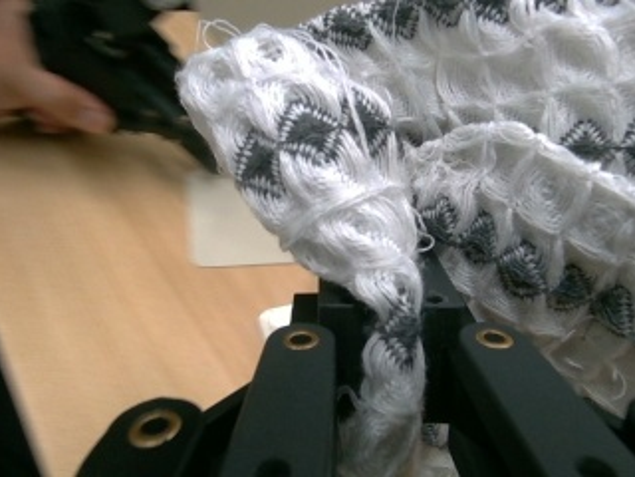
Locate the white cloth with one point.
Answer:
(512,179)

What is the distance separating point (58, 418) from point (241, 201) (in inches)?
6.76

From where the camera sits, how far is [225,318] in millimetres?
247

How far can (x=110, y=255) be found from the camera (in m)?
0.261

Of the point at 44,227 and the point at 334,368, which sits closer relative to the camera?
the point at 334,368

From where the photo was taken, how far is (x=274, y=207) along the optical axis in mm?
82

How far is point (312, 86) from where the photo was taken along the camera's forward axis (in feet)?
0.269

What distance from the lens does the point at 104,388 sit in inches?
8.17

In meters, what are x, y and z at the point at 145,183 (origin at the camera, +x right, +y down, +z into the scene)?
(-0.121, -0.039, 0.310)

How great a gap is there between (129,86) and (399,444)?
0.265 m

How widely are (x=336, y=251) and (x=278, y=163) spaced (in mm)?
19

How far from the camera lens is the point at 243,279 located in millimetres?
268

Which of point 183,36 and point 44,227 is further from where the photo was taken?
point 183,36

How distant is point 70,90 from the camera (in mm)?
269

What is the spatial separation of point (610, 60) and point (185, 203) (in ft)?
0.869

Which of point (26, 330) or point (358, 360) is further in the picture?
point (26, 330)

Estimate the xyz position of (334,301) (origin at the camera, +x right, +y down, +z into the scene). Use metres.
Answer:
(0.003, 0.011, 0.078)

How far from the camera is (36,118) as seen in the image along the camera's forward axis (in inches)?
11.85
